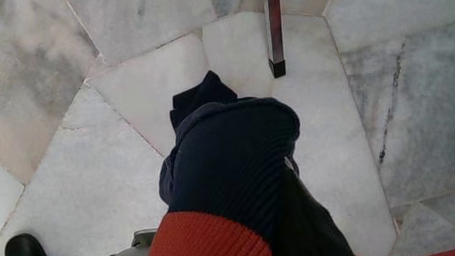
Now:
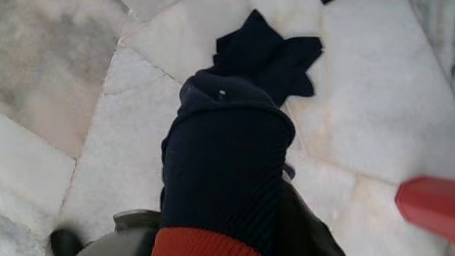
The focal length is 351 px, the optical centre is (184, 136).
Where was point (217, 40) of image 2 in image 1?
[174, 96]
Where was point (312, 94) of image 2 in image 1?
hidden
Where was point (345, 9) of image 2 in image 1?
[293, 85]
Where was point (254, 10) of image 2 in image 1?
[211, 72]
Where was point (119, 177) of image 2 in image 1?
[62, 208]
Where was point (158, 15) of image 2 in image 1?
[125, 63]
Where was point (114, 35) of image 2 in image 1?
[81, 75]
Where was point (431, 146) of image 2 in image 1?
[355, 222]
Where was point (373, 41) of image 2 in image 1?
[315, 118]
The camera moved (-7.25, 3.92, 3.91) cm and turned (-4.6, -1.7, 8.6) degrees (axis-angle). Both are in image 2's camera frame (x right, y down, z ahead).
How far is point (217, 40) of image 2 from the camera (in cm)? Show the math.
Match in image 1: (174, 96)
Lens distortion: small
Without the rotation = (174, 96) rotated by (4.6, 1.7, -8.6) degrees = (176, 68)
Disparity in x = 176 - 217 = -41 px
Pixels from centre = 176 - 184 = -8 px
Depth = (focal length × move right - pixels from centre × move ahead) / disparity = (351 × (-7.25) - (-8) × 3.91) / (-41) = (-2544.75 - (-31.28)) / (-41) = -2513.47 / (-41) = 61.3 cm
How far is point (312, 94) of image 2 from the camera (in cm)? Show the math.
Match in image 1: hidden, so can't triangulate
Depth ≈ 60.0 cm
